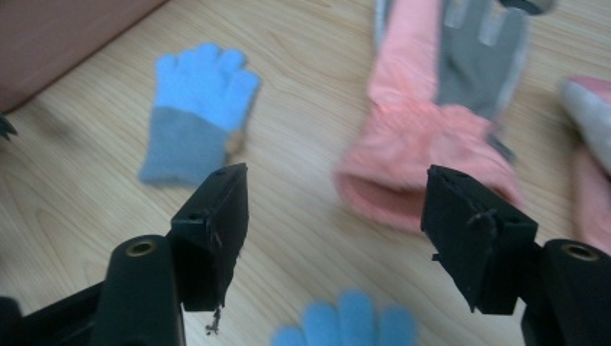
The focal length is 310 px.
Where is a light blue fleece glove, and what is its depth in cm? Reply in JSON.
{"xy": [206, 85], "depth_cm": 24.2}
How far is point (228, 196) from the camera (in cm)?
7.9
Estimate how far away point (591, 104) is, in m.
0.17
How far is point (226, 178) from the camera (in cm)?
8.6
